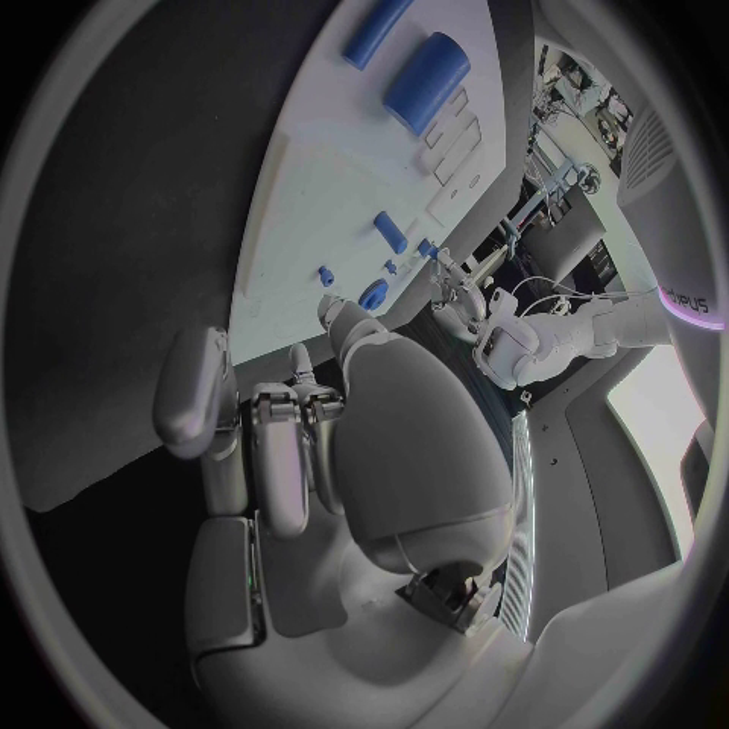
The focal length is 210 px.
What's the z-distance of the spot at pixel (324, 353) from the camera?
Around 0.433 meters.
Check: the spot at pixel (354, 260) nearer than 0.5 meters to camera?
Yep.
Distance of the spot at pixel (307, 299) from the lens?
The camera is 0.235 meters from the spot at pixel (307, 299).
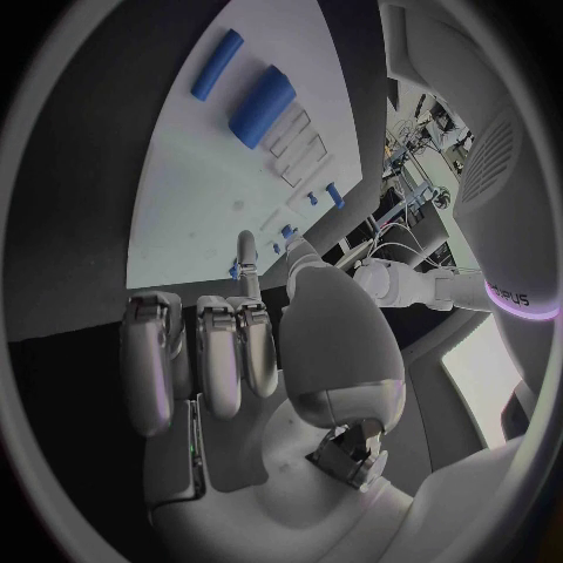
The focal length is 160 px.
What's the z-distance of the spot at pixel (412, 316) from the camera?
Around 2.235 meters.
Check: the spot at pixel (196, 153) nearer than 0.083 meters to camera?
Nope.
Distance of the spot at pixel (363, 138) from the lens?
The camera is 0.222 meters from the spot at pixel (363, 138).
